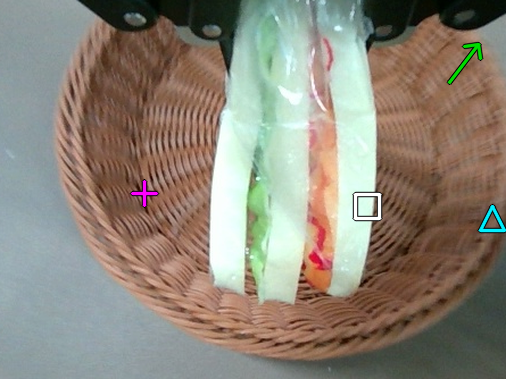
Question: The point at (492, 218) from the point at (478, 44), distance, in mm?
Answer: Just about 126 millimeters.

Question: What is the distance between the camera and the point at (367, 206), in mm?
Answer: I'd say 125 millimeters.

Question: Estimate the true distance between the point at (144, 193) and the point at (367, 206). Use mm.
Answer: roughly 204 millimeters

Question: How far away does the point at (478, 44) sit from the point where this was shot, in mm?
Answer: 308 millimeters or so.

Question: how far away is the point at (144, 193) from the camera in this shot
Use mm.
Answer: 299 millimeters, roughly.

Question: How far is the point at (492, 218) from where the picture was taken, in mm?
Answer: 263 millimeters, roughly.

